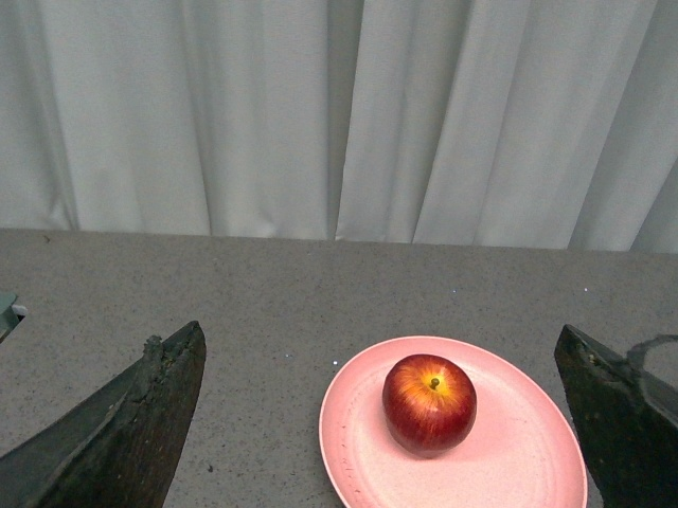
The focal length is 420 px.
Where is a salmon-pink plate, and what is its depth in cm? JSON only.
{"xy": [519, 459], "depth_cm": 37.0}
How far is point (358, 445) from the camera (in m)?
0.38
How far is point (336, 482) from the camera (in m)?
0.33
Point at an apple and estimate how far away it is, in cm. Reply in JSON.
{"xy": [429, 401], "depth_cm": 34.0}
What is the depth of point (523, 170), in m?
0.63
